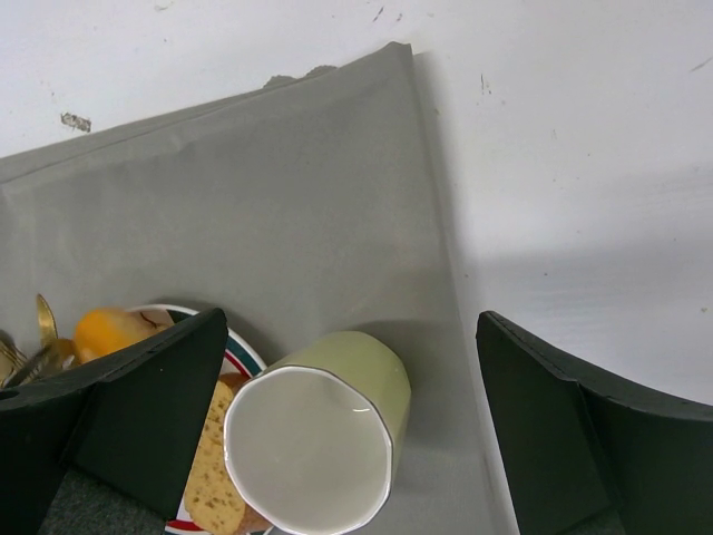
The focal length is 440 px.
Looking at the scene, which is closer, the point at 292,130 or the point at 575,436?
the point at 575,436

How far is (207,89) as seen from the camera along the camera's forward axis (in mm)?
324

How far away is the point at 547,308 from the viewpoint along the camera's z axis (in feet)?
0.915

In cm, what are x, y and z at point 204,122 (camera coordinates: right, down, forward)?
(-11.7, -10.2, 31.3)

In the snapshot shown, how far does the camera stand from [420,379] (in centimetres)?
29.1

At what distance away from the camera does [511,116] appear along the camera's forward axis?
276 millimetres

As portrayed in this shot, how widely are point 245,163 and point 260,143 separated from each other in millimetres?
18

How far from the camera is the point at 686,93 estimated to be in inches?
9.96

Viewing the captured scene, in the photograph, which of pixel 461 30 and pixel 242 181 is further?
pixel 242 181

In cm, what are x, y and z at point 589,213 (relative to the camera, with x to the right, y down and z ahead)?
(13.9, -3.2, 27.0)

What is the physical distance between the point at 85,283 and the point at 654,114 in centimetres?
42.6

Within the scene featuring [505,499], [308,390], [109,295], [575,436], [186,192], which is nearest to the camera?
[575,436]

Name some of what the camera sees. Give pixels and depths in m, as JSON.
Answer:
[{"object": "cup", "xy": [312, 446], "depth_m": 0.225}]

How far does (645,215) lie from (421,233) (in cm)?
13.5

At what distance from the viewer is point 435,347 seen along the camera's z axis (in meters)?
0.287

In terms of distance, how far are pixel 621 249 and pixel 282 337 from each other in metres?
0.231

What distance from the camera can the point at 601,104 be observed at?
0.264m

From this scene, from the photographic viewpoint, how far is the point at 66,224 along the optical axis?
35.1 centimetres
